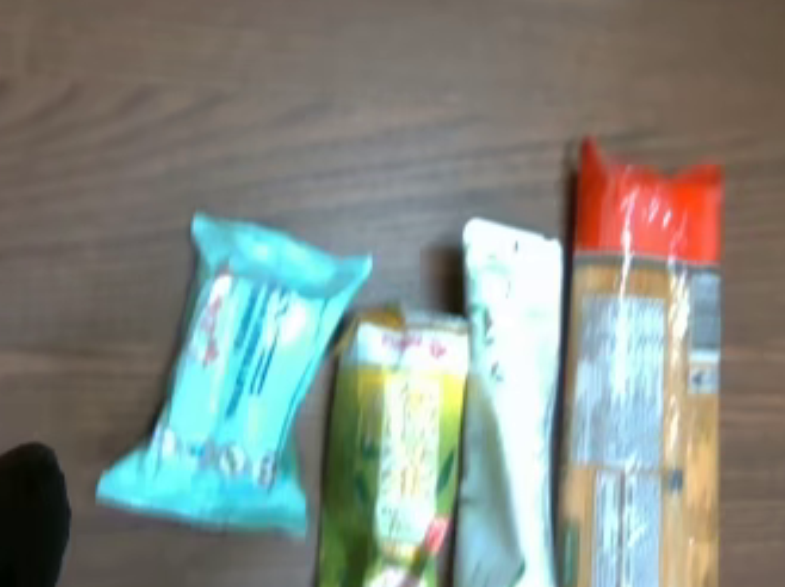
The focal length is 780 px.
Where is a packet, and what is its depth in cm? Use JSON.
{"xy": [211, 476], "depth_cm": 32.2}
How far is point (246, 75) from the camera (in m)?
0.385
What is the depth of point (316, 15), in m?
0.401
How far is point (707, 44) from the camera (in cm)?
46.5
